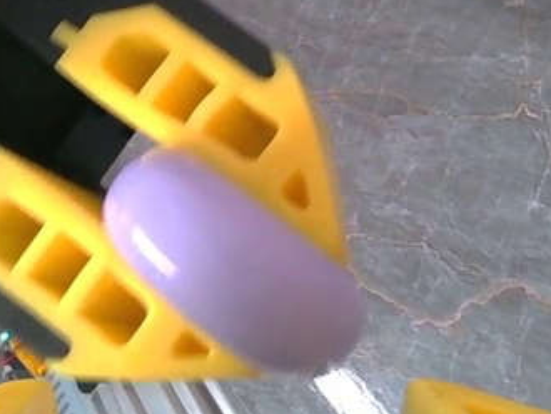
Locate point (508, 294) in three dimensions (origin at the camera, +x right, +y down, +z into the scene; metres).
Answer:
(0.116, 0.043, 0.340)

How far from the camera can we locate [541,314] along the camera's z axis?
328mm

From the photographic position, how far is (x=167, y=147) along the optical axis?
0.348ft

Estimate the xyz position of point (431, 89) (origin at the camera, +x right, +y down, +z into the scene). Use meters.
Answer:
(0.093, -0.071, 0.394)

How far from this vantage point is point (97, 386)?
1.649 ft

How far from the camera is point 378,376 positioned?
1.215 feet

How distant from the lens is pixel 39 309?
11.2 cm

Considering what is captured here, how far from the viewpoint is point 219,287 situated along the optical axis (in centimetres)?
9.2

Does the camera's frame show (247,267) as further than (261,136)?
No

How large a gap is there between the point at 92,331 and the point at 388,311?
0.282 meters

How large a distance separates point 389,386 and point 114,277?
0.280 metres

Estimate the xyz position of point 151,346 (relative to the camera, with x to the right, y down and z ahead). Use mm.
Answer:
(-21, 24, 112)

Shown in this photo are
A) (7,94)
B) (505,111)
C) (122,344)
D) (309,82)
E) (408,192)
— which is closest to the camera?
(122,344)

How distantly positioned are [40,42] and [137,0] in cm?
2.0

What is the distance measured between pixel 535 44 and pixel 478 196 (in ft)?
0.295

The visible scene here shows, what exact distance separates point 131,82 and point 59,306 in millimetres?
43

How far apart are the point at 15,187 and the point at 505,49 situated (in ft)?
1.066

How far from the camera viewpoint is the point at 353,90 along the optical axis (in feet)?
1.407

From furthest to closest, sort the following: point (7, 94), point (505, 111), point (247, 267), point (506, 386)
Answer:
point (505, 111) > point (506, 386) > point (7, 94) > point (247, 267)

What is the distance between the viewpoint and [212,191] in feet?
0.313

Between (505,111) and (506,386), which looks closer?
(506,386)

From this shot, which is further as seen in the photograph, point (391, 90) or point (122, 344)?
point (391, 90)

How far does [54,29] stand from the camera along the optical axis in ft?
0.379
